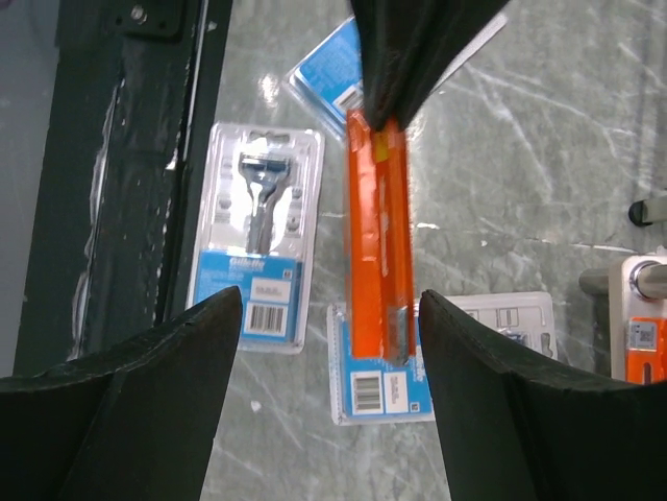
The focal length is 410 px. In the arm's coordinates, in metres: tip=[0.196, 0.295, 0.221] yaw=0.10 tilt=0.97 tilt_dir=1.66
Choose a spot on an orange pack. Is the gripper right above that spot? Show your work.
Orange pack: pixel (378, 245)
Spot straight below the gripper: (334, 293)
Offset right in the image ≈ 0.019 m
Offset up in the image ≈ 0.019 m
Image right, in the arm's axes = (cos(yaw), sin(yaw)) = (cos(0.10), sin(0.10)) = (0.995, 0.100)
Image up, in the arm's axes = (-sin(yaw), cos(yaw)) = (-0.100, 0.995)
Move = offset right × image right + offset up × image up = 0.019 × (0.995, 0.100) + 0.019 × (-0.100, 0.995) = (0.017, 0.021) m
Target = tip + move = (0.196, 0.295) + (0.017, 0.021) = (0.213, 0.316) m
Length of the move = √(0.017² + 0.021²) = 0.027 m
Lined up (within 0.02 m)? 0.027 ≥ 0.02, so no
